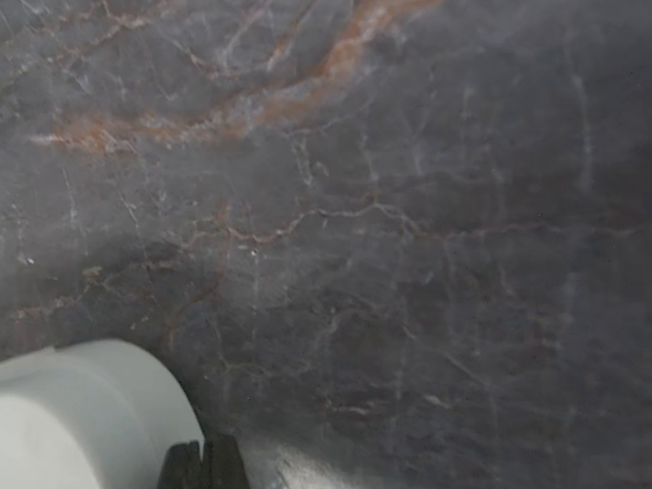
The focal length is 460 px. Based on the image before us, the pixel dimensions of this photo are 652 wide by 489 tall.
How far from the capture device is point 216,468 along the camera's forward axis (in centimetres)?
8.3

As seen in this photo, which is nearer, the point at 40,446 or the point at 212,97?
the point at 40,446

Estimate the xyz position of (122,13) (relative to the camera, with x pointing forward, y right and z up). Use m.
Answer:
(0.119, -0.058, 0.063)

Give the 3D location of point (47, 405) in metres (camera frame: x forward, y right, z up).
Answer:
(0.097, -0.066, -0.036)

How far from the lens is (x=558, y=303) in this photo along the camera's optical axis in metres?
0.112

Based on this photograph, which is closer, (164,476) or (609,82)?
(164,476)

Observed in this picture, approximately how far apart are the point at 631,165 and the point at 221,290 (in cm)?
9.0

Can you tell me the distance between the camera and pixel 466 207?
4.44 inches

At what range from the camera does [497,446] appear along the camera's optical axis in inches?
4.56

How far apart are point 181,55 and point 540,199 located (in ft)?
0.299

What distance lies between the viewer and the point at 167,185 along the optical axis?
12.0 cm

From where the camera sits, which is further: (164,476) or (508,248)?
(508,248)

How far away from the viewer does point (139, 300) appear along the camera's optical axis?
123 millimetres

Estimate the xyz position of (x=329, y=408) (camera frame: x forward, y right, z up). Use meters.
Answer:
(0.119, -0.001, -0.038)

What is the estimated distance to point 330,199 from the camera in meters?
0.116

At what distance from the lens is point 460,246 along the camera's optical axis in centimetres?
11.4

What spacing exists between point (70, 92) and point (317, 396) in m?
0.108

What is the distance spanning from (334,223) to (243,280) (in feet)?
0.089

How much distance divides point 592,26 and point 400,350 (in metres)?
0.074

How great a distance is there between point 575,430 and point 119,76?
13.5cm

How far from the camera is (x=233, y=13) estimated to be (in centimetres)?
11.5
